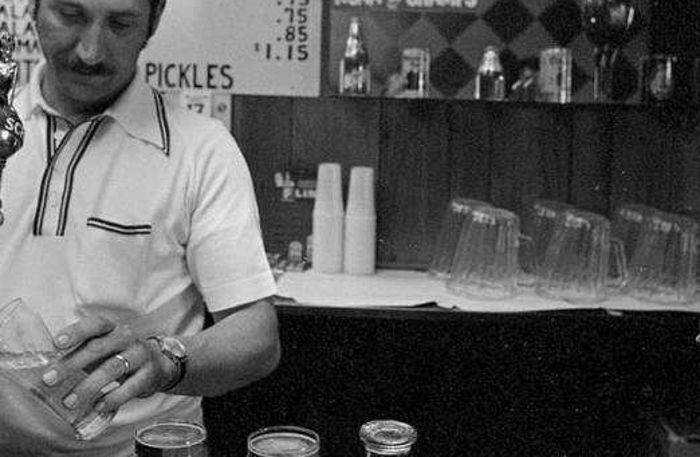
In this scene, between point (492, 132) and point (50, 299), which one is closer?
point (50, 299)

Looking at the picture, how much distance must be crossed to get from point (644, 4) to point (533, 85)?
17.4 inches

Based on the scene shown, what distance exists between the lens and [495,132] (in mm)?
3160

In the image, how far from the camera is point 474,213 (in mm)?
2943

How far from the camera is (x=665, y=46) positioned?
121 inches

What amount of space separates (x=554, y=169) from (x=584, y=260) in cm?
39

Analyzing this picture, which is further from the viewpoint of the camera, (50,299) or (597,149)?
(597,149)

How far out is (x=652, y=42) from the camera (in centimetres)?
307

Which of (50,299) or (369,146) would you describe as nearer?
(50,299)

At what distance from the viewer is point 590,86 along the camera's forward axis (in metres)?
3.09

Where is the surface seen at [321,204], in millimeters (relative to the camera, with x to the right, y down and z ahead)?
(-89, -75, 3044)

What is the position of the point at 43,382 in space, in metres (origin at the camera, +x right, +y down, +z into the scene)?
(-0.30, 0.15, 0.97)

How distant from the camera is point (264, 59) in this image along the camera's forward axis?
10.2ft

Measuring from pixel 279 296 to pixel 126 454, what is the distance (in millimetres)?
1088

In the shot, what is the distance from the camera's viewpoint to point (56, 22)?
161 cm

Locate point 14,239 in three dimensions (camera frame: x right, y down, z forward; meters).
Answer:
(-0.58, 0.02, 1.70)

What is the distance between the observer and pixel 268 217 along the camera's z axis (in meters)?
3.19

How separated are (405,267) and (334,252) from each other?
0.92 ft

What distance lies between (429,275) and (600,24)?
0.92 m

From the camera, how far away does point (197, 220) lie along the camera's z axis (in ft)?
5.71

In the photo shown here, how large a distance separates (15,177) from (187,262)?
328 mm
